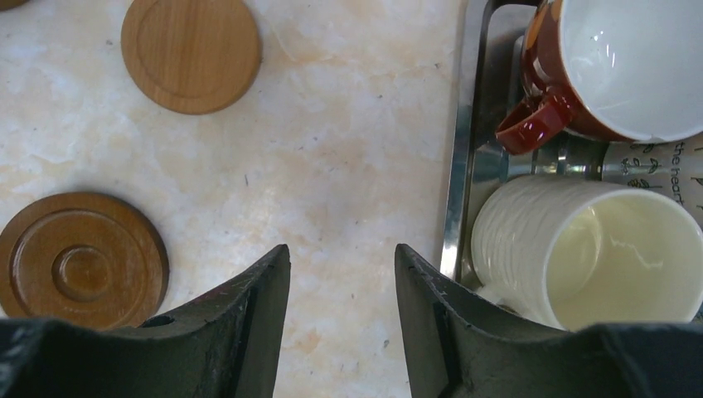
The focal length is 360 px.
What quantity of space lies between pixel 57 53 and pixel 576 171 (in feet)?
1.222

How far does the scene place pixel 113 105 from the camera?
243 mm

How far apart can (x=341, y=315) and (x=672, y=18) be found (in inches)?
11.20

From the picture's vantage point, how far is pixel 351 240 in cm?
26.0

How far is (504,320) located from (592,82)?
9.84 inches

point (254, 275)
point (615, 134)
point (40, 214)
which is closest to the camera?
point (254, 275)

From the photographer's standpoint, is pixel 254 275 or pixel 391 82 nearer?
pixel 254 275

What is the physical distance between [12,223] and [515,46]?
36.5cm

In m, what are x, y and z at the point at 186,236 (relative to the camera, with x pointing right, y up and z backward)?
(-0.117, -0.025, -0.252)

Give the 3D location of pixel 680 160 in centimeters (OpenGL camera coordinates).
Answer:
(18.5, 2.3, -20.0)

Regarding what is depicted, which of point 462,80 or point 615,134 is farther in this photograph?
point 462,80

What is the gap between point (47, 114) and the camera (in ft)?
0.789

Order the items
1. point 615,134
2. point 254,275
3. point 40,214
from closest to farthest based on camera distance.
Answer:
point 254,275 < point 615,134 < point 40,214

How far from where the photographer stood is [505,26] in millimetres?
256

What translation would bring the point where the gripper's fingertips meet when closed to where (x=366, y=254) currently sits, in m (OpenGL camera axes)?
(0.014, -0.018, -0.113)

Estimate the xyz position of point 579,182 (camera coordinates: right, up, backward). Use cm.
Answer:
(13.1, 1.1, -20.5)

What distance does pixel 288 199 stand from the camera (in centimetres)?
25.5

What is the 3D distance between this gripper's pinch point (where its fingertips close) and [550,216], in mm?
117

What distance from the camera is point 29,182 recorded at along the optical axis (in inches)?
9.56

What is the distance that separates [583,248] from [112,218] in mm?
333

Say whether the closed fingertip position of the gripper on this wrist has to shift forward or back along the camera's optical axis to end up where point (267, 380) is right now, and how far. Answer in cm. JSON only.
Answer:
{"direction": "back", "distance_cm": 4.1}

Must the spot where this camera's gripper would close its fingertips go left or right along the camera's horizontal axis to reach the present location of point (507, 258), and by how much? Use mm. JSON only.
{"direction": "right", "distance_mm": 96}

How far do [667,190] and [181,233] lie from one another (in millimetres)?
310

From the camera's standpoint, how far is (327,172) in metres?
0.256

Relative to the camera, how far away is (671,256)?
7.70 inches

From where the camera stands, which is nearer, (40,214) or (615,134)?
(615,134)

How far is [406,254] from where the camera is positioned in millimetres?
129
